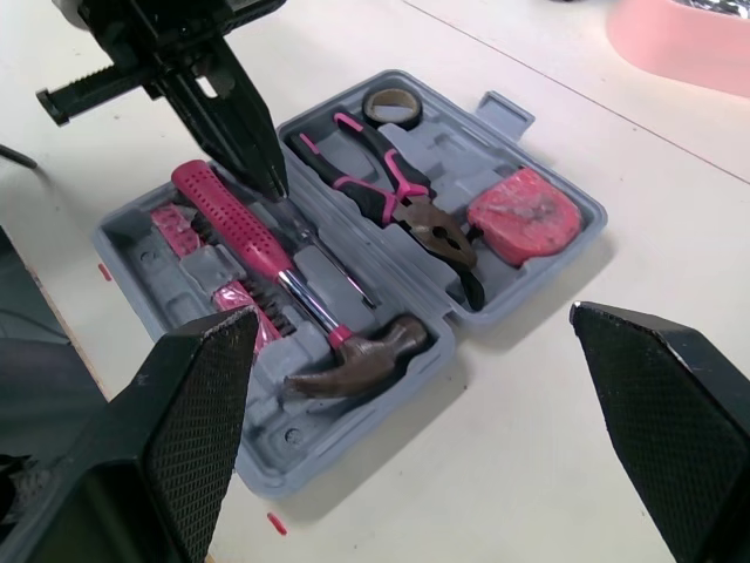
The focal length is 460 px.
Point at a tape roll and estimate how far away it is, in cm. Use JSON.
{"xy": [396, 106], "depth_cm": 34.4}
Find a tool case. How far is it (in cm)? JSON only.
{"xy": [464, 151], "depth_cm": 31.1}
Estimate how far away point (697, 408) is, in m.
0.06
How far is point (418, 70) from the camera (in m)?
0.38
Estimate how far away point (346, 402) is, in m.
0.22
